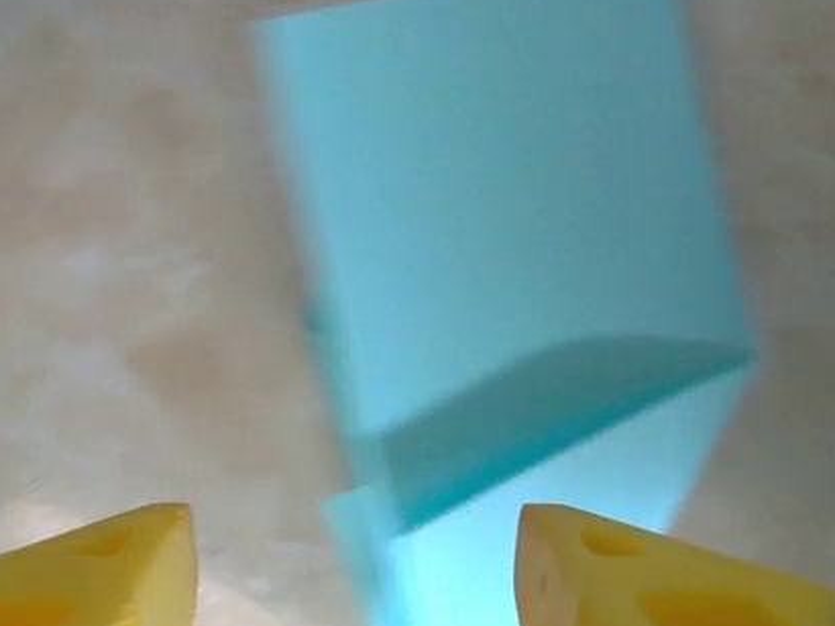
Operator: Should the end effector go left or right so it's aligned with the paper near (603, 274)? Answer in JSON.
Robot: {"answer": "right"}
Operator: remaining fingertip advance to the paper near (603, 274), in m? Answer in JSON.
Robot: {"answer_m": 0.09}
